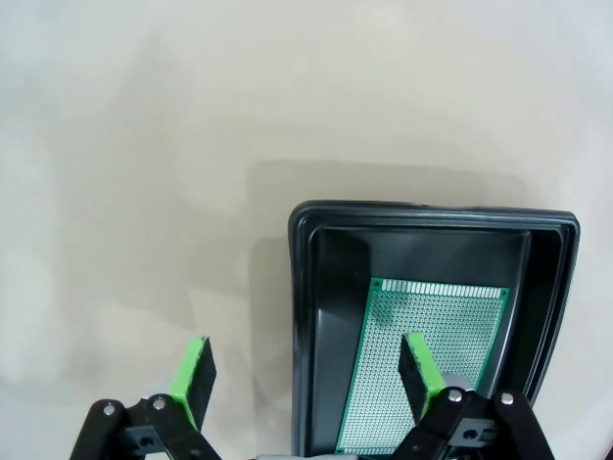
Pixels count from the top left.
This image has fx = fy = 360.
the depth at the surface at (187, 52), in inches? Approximately 5.7 in
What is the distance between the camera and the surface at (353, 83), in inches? Approximately 5.9 in
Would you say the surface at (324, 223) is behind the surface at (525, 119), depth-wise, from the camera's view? No
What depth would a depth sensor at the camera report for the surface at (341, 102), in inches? Approximately 6.0 in
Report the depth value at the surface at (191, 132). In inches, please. Approximately 6.0 in
